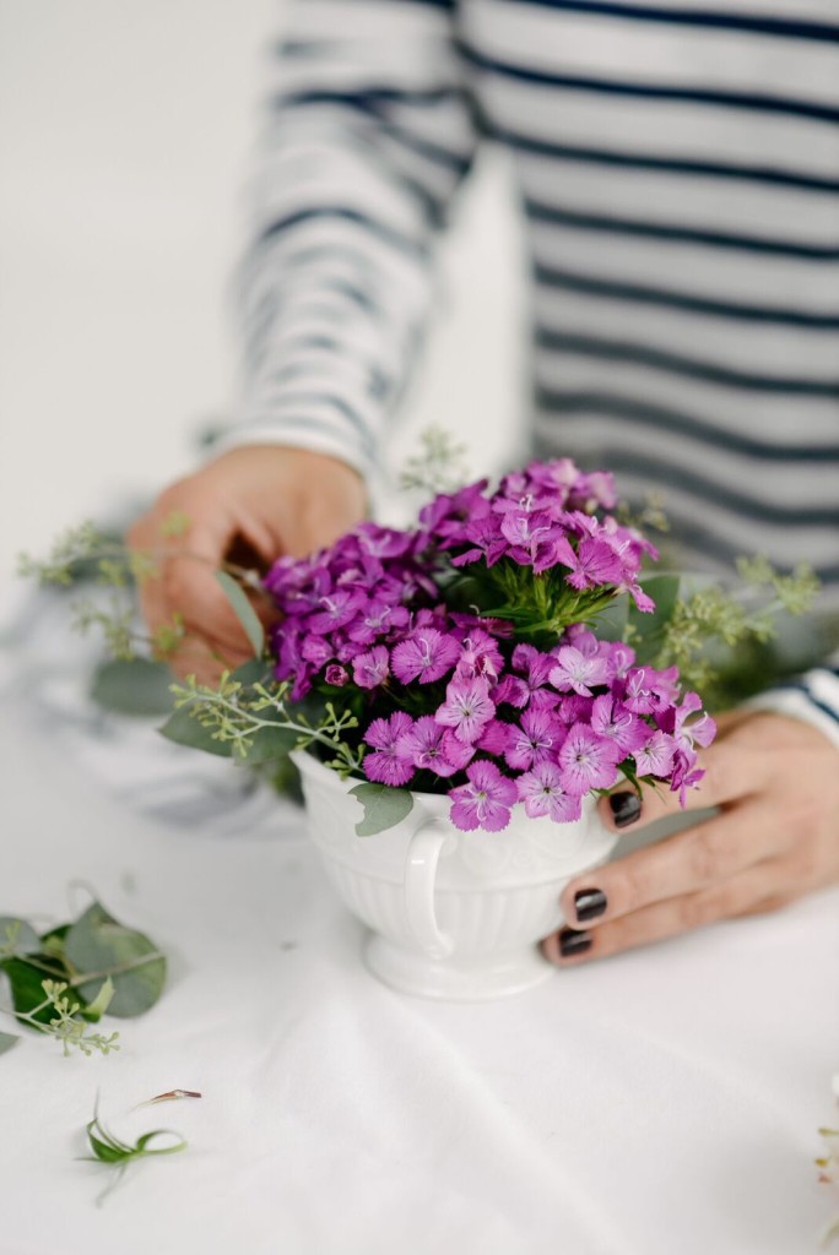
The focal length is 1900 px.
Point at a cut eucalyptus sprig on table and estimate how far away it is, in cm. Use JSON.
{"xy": [125, 1150], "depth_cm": 54.8}
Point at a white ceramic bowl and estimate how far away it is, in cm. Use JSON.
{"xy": [450, 889], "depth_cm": 58.7}
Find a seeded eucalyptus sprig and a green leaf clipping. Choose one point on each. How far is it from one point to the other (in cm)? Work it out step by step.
Seeded eucalyptus sprig: at (120, 579), depth ≈ 67.1 cm
Green leaf clipping: at (112, 955), depth ≈ 62.4 cm
Offset in the image plane ≈ 12.5 cm
Depth offset = 67.1 - 62.4 = 4.7 cm
Straight-line distance = √(offset in the image plane² + depth offset²) = √(12.5² + 4.7²) = 13.4 cm
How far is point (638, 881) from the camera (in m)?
0.620
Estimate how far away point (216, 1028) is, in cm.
60.8
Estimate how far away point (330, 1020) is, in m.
0.606
